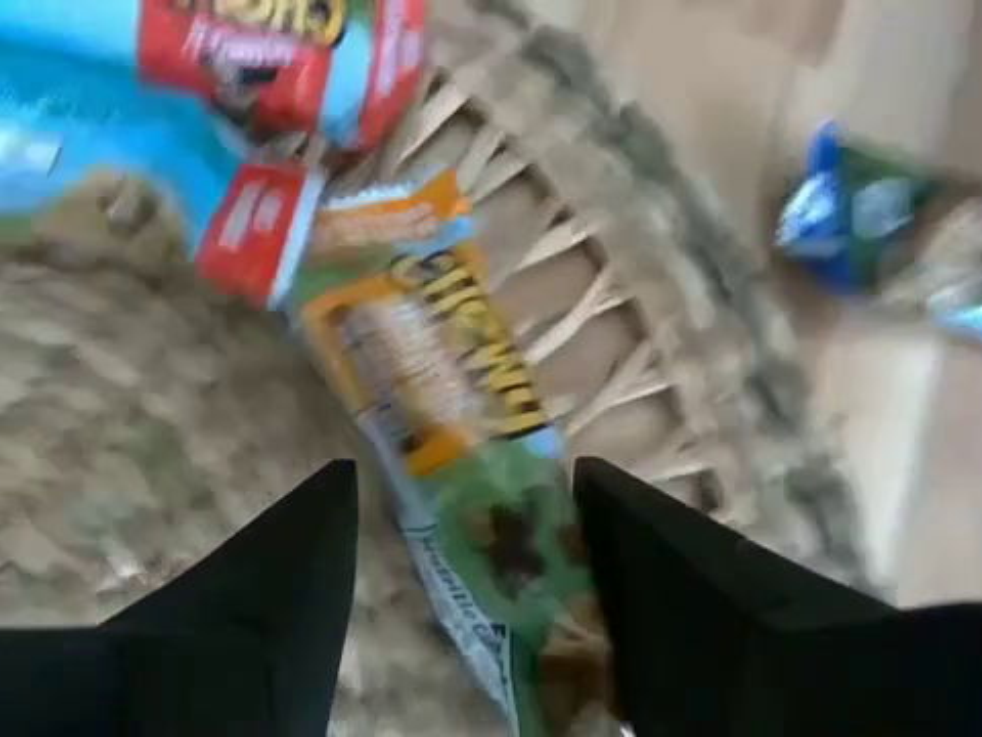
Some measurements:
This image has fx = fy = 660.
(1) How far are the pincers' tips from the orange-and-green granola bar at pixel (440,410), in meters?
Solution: 0.020
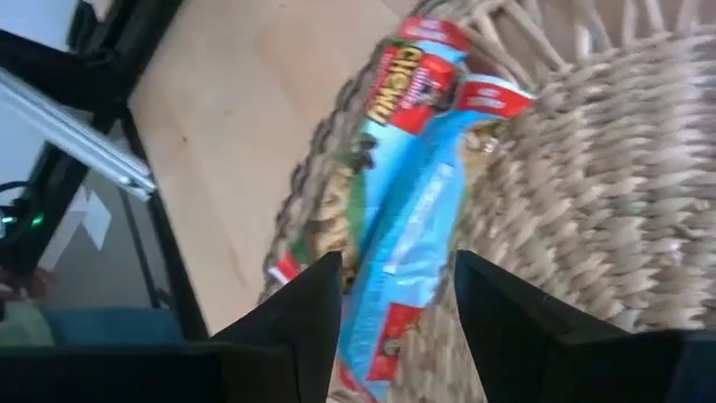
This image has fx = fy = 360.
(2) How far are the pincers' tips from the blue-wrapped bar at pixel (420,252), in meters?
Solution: 0.027
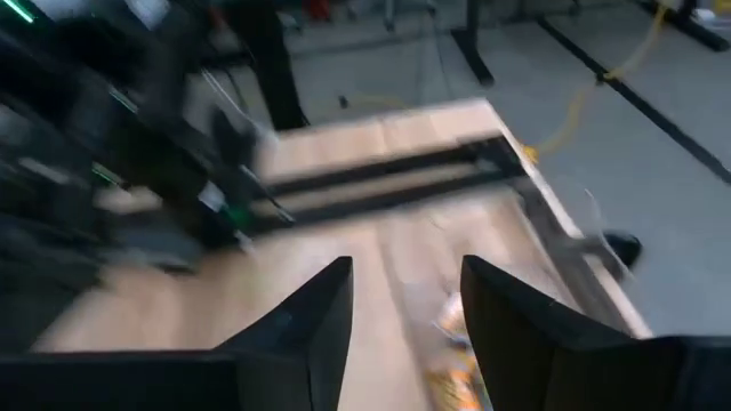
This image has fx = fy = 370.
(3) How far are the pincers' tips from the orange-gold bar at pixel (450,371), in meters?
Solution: 0.239
